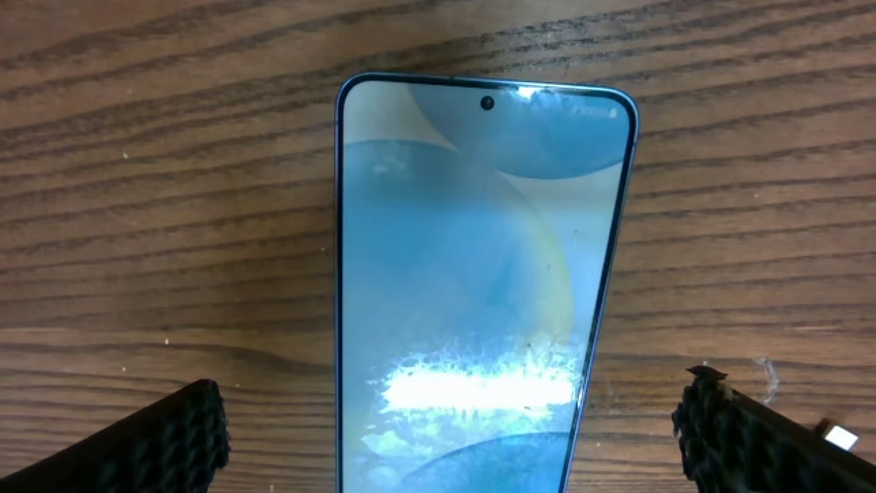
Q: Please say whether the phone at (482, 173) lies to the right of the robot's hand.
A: yes
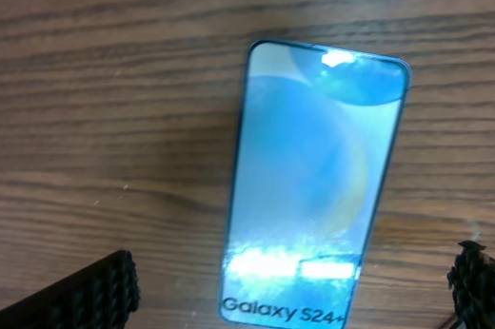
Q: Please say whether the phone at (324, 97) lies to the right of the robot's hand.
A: yes
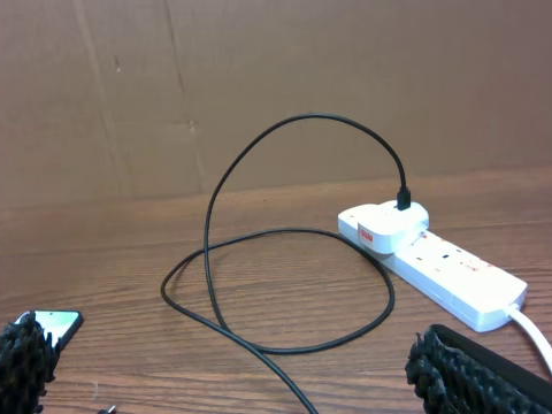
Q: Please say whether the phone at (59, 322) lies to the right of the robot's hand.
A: no
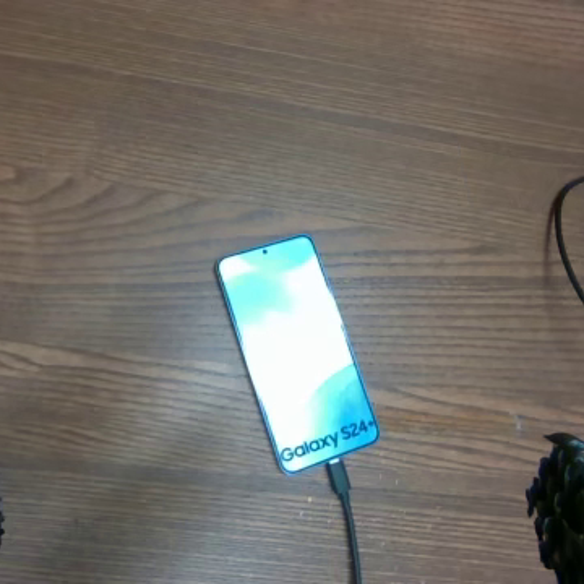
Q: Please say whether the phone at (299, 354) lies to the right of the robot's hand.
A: yes
